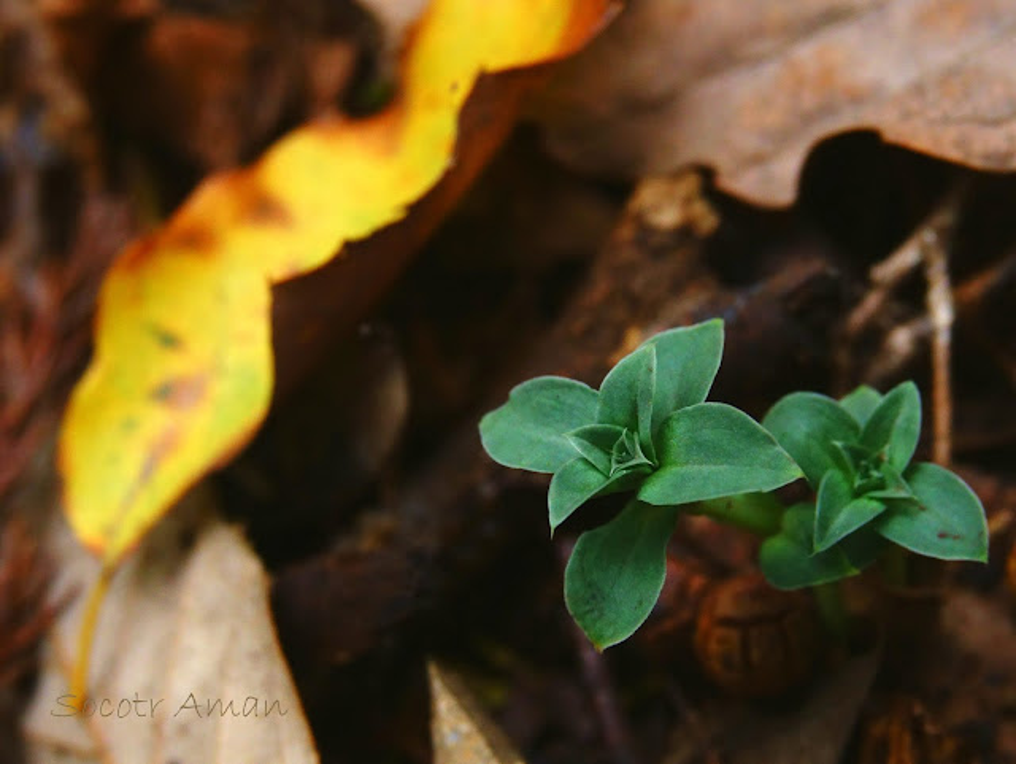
| 3D dist the gentiana zollingeri seedling near 723,477 to the leaf stem near 89,634 (metres) | 0.067 |
| real distance the brown nut near 756,637 to the green plant leaf near 715,456 (metres) | 0.021 |
| the leaf stem near 89,634 depth (from camera) (metres) | 0.138 |
| distance between the surface at 151,259 and the thin twig near 942,345 (metres) | 0.073 |
